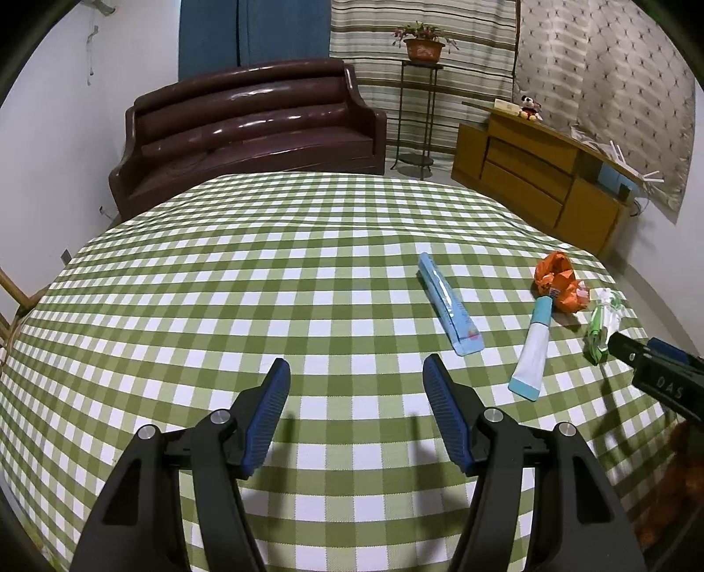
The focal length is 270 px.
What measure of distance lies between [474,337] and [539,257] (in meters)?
0.14

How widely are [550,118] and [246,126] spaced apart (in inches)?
82.31

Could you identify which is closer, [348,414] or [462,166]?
[348,414]

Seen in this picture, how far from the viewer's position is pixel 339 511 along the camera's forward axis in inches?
3.74

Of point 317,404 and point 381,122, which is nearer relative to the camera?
point 317,404

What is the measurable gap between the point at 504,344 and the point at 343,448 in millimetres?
124

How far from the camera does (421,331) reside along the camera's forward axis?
17.2 cm

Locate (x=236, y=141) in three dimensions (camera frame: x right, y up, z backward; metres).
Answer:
(-0.782, 1.019, -1.452)

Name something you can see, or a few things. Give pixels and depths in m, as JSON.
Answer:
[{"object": "blue packet", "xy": [449, 304], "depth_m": 0.178}, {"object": "plant stand", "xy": [418, 110], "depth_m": 1.597}, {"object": "tube", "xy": [535, 348], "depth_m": 0.151}, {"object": "orange bag", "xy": [557, 282], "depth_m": 0.172}, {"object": "dark brown sofa", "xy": [247, 128], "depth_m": 1.439}]

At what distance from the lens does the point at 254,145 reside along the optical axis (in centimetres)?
139.4

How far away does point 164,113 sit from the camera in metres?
1.14

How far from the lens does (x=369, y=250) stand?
0.762ft

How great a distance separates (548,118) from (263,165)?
6.336ft

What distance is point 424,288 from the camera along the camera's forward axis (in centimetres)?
20.0

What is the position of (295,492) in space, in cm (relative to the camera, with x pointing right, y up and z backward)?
(-2.8, -9.5, -10.1)

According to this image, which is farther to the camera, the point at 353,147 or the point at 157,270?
the point at 353,147

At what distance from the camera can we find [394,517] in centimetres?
9.2

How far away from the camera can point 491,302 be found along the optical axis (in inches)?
7.47
